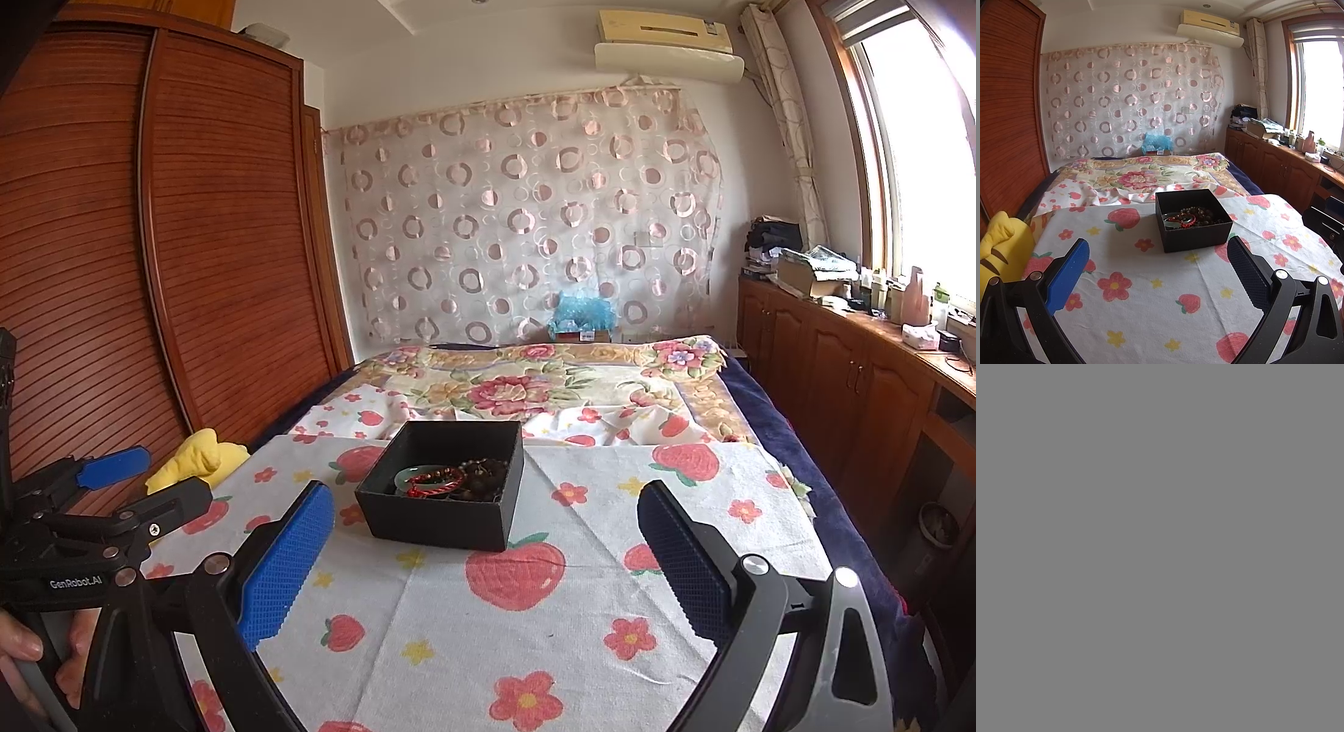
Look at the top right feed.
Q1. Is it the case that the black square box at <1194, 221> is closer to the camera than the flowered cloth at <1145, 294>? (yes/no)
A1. No

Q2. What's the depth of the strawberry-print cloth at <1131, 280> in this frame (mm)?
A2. Depth: 241 millimetres.

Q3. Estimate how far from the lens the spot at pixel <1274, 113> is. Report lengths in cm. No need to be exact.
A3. Around 170 centimetres.

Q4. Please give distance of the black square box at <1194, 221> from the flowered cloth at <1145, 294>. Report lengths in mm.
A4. 169 millimetres or so.

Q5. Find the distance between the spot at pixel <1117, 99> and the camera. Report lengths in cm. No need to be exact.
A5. 185 centimetres or so.

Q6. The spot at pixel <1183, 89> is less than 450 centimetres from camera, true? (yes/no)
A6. Yes

